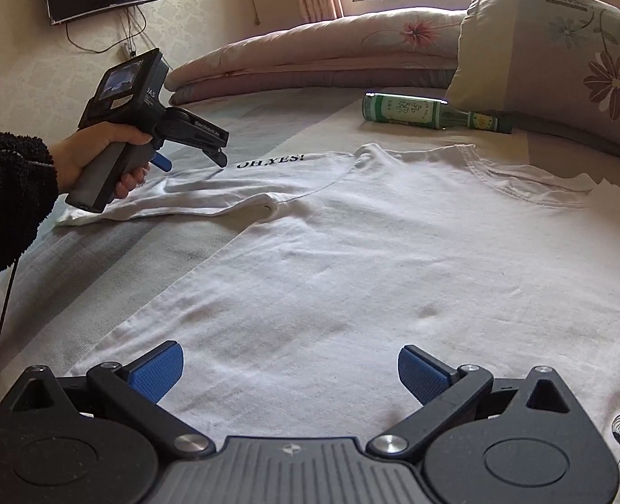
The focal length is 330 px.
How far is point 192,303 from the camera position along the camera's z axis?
9.26 inches

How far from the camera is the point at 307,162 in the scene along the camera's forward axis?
0.411m

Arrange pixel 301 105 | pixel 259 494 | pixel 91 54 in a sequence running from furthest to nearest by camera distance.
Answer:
pixel 91 54 > pixel 301 105 > pixel 259 494

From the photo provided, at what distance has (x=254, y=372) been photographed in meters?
0.181

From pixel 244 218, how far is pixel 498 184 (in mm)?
265

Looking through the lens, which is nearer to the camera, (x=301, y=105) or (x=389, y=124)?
(x=389, y=124)

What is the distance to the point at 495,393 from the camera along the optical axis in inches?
3.12

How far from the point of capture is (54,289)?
292 millimetres

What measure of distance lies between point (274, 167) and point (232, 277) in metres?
0.210

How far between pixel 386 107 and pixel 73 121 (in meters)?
1.623

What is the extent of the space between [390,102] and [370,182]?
235mm

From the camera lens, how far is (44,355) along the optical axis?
0.212 metres

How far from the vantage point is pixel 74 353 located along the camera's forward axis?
0.209 metres

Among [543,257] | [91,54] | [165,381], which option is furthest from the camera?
[91,54]

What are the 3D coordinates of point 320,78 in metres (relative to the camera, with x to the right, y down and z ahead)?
(0.034, -0.489, 0.860)

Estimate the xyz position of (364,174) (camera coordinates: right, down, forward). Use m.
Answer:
(0.060, -0.085, 0.362)

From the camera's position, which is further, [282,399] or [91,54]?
[91,54]

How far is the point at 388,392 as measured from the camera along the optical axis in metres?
0.158

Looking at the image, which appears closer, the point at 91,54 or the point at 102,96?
the point at 102,96

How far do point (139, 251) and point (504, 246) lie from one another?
0.334 metres

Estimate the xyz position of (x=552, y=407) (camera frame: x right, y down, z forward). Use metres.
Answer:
(0.067, 0.041, 0.066)

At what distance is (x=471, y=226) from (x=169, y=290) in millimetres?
253

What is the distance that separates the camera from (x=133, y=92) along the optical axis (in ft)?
0.926
